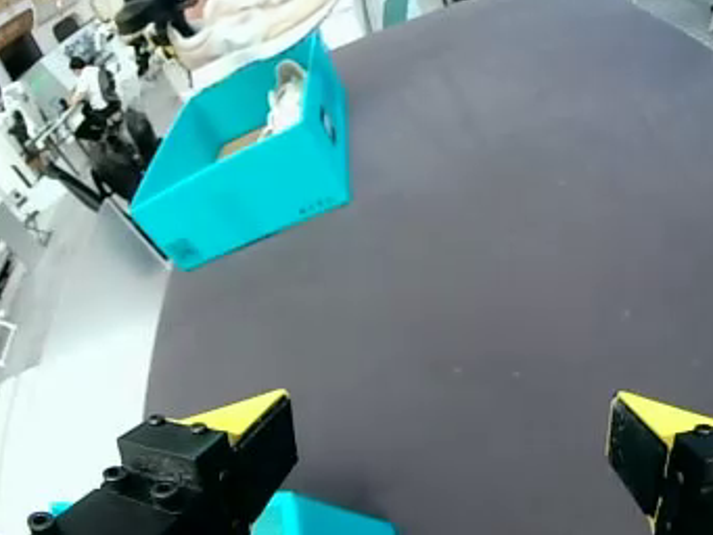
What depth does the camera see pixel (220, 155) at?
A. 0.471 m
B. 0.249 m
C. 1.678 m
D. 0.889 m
D
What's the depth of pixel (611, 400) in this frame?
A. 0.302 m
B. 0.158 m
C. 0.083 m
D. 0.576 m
A
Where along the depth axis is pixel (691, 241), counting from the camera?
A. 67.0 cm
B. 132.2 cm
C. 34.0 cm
C
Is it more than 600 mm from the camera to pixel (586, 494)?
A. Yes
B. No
B
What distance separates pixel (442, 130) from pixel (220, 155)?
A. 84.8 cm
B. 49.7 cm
B
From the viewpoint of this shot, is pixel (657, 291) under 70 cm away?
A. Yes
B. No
A
